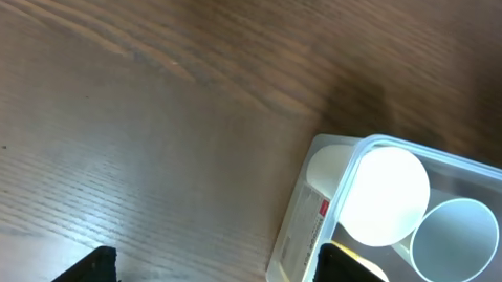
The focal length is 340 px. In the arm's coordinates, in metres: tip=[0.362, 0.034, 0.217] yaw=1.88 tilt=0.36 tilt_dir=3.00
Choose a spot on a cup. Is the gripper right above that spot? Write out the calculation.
Cup: at (450, 247)
Going straight down, the gripper lands at: (167, 146)
Error right in the image: about 0.244 m
Error up in the image: about -0.082 m
Image right, in the arm's axes = (cos(yaw), sin(yaw)) = (cos(1.88), sin(1.88)) = (-0.304, 0.953)
Image up, in the arm's axes = (-sin(yaw), cos(yaw)) = (-0.953, -0.304)
Move = error right * image right + error up * image up = 0.244 * (-0.304, 0.953) + (-0.082) * (-0.953, -0.304) = (0.004, 0.257) m
Target = tip + move = (0.362, 0.034) + (0.004, 0.257) = (0.366, 0.291) m
Distance to move = sqrt(0.004^2 + 0.257^2) = 0.257 m
Lined up (within 0.02 m)? 0.257 >= 0.02, so no
